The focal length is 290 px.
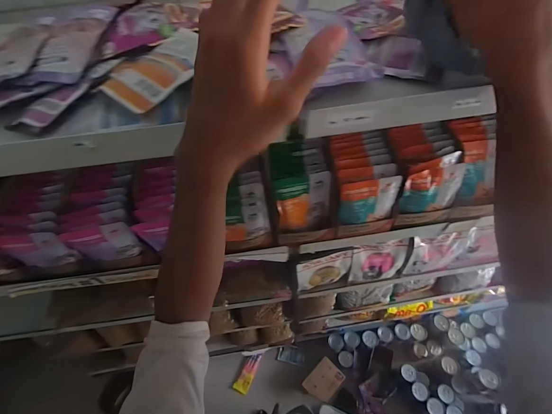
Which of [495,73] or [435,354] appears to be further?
[435,354]

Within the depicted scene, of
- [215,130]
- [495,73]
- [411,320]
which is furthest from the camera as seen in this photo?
[411,320]

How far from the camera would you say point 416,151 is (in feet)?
1.526

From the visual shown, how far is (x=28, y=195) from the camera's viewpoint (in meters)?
0.472

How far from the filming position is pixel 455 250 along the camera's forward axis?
72.8cm

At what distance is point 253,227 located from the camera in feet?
1.498

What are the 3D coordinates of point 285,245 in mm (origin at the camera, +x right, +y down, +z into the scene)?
(19, 71, 523)

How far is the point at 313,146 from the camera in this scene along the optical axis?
1.607 ft

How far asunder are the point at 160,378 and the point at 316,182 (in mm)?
327

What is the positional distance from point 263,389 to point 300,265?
1.079 m

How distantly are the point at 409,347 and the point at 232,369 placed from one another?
1073 millimetres

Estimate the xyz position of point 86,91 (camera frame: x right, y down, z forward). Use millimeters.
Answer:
(-198, -121, 300)

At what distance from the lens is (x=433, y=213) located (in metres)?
0.511

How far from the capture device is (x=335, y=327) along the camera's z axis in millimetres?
1362

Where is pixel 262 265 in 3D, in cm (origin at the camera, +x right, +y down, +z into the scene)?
(-3.4, 14.7, 71.3)

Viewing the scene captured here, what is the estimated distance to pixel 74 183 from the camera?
0.474 meters

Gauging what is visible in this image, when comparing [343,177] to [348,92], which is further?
[343,177]

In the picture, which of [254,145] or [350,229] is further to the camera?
[350,229]

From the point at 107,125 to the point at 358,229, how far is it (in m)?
0.404

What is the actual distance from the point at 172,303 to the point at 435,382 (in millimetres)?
1374

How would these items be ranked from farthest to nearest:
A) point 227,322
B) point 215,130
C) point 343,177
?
point 227,322, point 343,177, point 215,130

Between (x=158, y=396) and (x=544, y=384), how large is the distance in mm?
366

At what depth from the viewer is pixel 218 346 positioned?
3.767 feet
